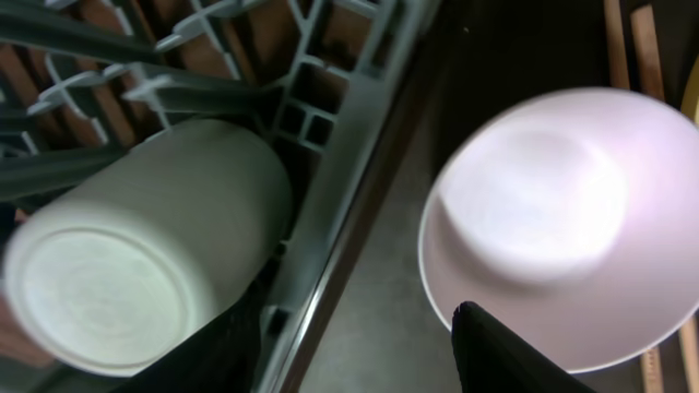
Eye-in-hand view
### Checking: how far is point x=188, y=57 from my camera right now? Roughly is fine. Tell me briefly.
The scene depth at point x=188, y=57 is 7 in.

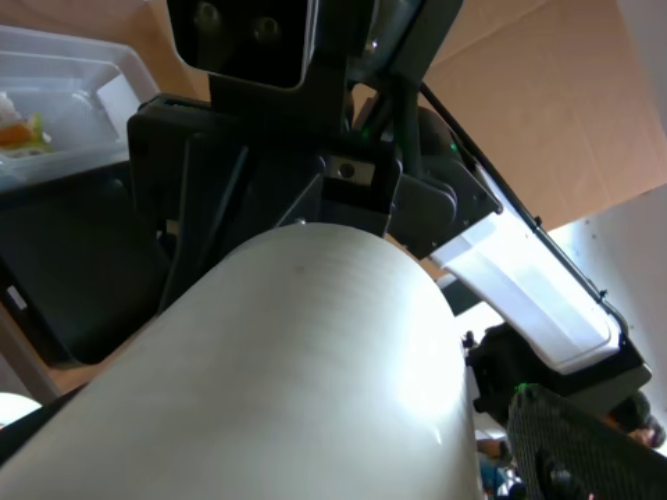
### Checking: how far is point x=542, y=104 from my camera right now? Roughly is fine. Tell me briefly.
The scene depth at point x=542, y=104 is 35 in.

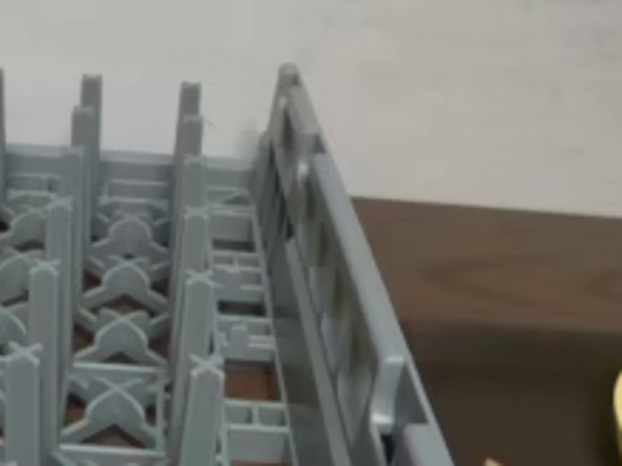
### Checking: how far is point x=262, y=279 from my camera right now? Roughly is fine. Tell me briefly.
The scene depth at point x=262, y=279 is 19 in.

